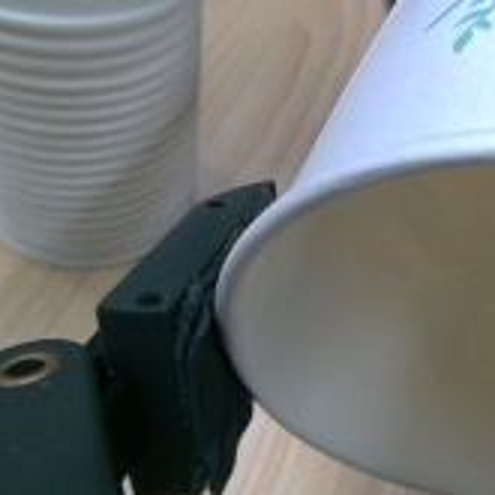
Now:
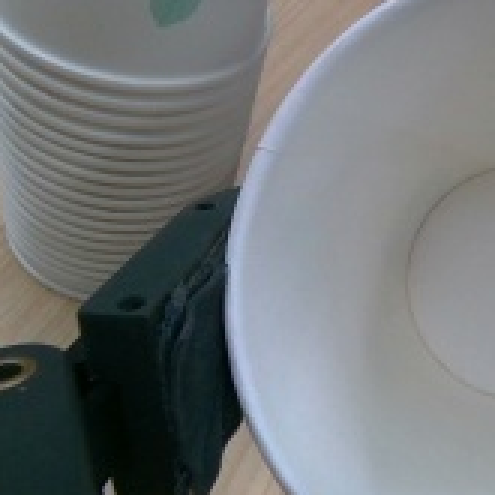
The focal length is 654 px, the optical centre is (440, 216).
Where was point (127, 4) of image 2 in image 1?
out of view
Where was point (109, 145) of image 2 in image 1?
[57, 93]
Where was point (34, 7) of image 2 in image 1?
out of view
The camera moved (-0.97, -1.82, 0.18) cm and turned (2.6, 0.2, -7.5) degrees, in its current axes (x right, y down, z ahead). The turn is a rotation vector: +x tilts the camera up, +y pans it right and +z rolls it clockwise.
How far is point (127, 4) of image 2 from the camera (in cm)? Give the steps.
In image 1: out of view, so can't triangulate
Estimated depth ≈ 14.0 cm
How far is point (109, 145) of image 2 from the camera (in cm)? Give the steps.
In image 1: (57, 93)
Lens distortion: small
Without the rotation = (57, 93) rotated by (-2.6, -0.2, 7.5) degrees = (75, 75)
Parallax in y = 75 - 145 = -70 px
Pixels from centre = 75 - 216 = -141 px
Depth = (focal length * move down - pixels from centre * move ahead) / parallax = (654 * (-1.82) - (-141) * 0.18) / (-70) = (-1190.28 - (-25.38)) / (-70) = -1164.9 / (-70) = 16.6 cm
